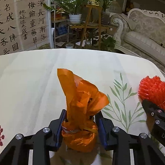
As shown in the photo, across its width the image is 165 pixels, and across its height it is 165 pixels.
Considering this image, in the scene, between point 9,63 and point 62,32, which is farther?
point 62,32

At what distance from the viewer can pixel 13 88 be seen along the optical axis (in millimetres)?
143

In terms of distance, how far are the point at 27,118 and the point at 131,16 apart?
2.347 meters

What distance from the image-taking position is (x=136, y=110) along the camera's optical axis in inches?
5.31

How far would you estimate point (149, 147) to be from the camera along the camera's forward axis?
1.79 inches

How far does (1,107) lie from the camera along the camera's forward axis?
0.368 ft

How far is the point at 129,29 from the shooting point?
125.8 cm

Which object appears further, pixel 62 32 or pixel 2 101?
pixel 62 32

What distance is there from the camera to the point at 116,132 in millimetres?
68

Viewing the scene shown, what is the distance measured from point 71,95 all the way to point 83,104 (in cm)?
1.3

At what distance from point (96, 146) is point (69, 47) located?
1.289 metres

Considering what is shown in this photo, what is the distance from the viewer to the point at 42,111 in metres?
0.122

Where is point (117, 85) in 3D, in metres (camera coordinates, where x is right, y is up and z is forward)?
(0.066, -0.006, 0.169)

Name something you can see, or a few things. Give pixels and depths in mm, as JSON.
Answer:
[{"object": "crinkled orange plastic bag", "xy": [79, 108], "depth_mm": 80}]

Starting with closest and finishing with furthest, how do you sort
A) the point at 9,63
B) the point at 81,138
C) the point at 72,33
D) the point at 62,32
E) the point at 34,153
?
the point at 34,153 → the point at 81,138 → the point at 9,63 → the point at 62,32 → the point at 72,33

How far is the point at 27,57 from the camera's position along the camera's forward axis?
0.211 metres

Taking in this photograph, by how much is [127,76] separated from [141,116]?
93 mm

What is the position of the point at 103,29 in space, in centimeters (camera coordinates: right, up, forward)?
(60.3, 149.4, 233.2)
